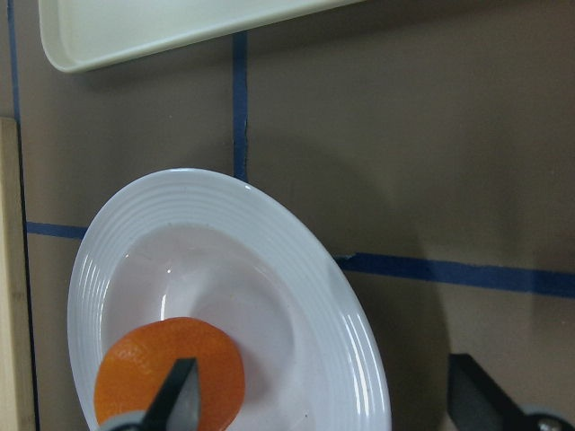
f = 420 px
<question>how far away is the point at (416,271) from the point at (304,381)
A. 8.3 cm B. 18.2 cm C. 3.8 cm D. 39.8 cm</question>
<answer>A</answer>
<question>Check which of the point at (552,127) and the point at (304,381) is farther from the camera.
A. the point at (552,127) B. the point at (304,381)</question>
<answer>B</answer>
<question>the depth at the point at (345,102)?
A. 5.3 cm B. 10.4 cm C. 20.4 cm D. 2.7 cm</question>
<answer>C</answer>
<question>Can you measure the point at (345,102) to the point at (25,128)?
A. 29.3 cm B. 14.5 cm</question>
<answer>A</answer>
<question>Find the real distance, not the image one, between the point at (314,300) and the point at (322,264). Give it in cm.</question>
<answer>1.9 cm</answer>
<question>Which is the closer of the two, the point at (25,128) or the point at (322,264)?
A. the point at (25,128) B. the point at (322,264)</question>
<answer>B</answer>
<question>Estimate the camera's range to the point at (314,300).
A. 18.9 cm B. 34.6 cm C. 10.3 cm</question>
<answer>A</answer>
